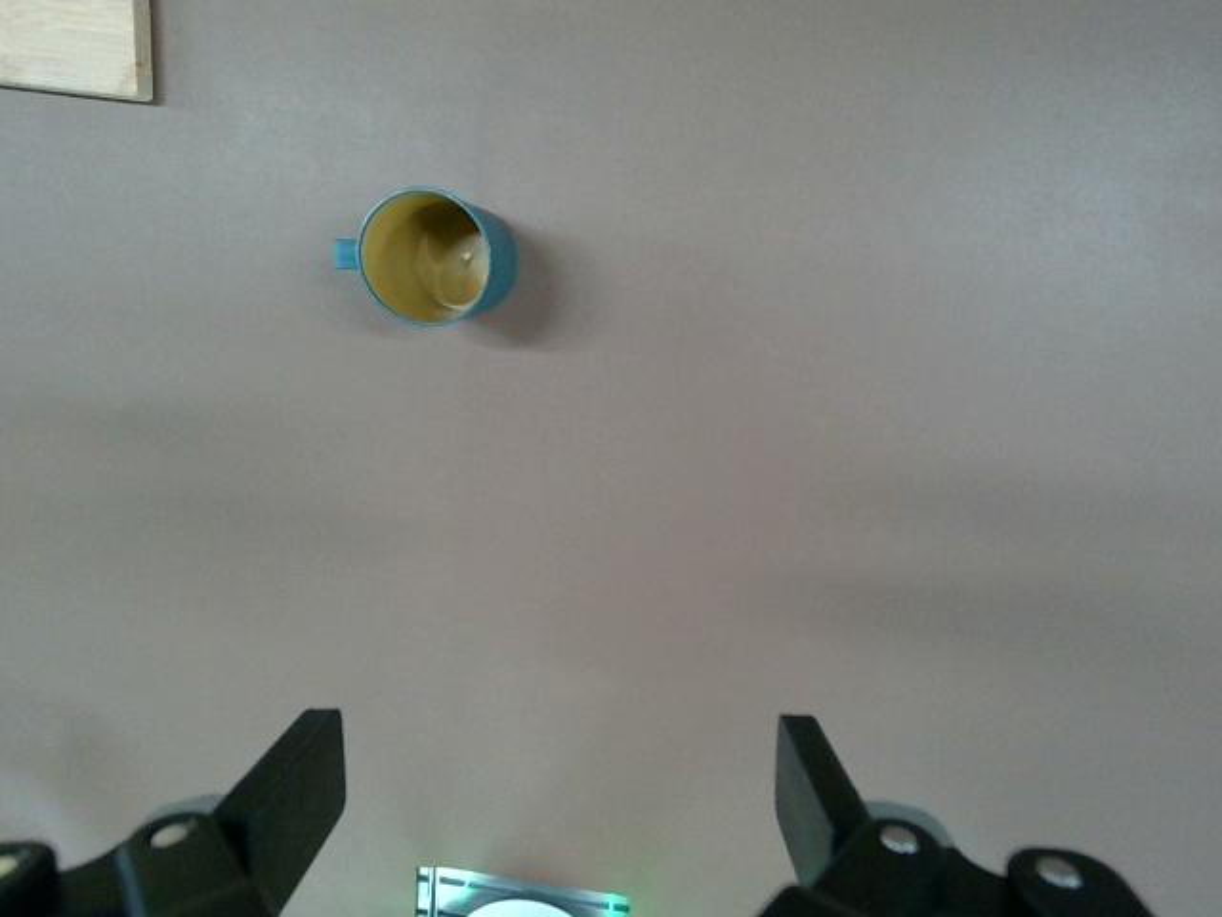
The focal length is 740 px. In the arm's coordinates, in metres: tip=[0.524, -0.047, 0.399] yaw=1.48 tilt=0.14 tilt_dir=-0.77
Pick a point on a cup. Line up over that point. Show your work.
Cup: pixel (434, 256)
Going straight down, the gripper lands at: (642, 421)
Offset right in the picture: about -0.150 m
Offset up in the picture: about 0.122 m
Picture right, in the arm's axes = (cos(yaw), sin(yaw)) = (cos(1.48), sin(1.48)) = (0.091, 0.996)
Picture up, in the arm's axes = (-sin(yaw), cos(yaw)) = (-0.996, 0.091)
Move = offset right * picture right + offset up * picture up = -0.150 * (0.091, 0.996) + 0.122 * (-0.996, 0.091) = (-0.135, -0.138) m
Goal = tip + move = (0.524, -0.047) + (-0.135, -0.138) = (0.389, -0.185) m
Length of the move = sqrt((-0.135)^2 + (-0.138)^2) = 0.193 m
Lined up to begin with (within 0.02 m)? 0.193 >= 0.02, so no
